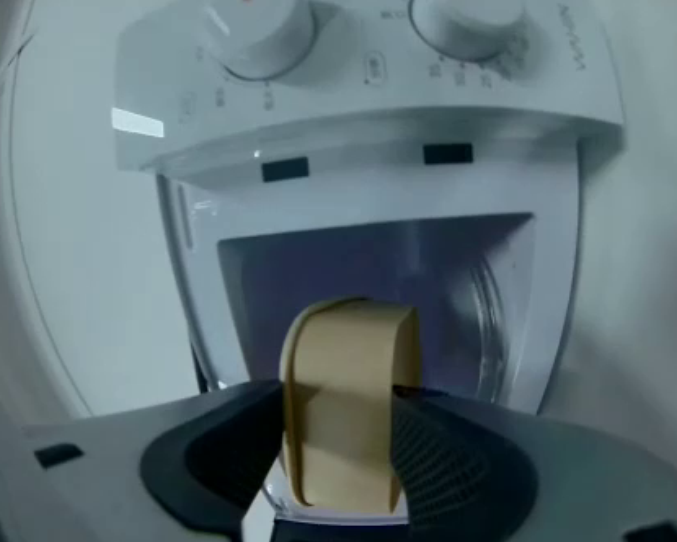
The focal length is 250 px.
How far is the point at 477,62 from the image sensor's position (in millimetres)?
74

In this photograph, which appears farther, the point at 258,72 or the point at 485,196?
the point at 485,196

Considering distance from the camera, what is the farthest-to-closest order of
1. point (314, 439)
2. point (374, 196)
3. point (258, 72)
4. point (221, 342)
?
point (221, 342)
point (374, 196)
point (314, 439)
point (258, 72)

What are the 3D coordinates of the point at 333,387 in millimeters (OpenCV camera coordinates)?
(-2, 49, 97)

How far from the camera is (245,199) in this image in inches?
4.88

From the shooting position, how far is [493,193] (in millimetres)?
116

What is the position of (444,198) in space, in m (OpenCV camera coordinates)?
(0.054, -0.037, 0.116)

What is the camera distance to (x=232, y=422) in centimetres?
6.5

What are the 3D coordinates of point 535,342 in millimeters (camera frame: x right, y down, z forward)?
(145, 53, 150)

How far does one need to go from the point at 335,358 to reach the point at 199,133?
11.0cm

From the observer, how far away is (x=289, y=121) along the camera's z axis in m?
0.09

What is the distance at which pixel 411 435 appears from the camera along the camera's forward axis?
76mm

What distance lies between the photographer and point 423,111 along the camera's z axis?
3.48 inches

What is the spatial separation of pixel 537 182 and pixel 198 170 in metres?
0.19

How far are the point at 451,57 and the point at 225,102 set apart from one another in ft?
0.30

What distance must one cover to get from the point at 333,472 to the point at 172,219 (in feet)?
0.52

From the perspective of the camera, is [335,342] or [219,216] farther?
[219,216]

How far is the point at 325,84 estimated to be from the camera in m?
0.08

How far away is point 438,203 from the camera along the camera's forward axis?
11.7 cm

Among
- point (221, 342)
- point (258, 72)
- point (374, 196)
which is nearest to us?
point (258, 72)

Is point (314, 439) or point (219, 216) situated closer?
point (314, 439)

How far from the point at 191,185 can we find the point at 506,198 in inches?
6.86

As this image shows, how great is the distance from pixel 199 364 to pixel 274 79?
0.18m
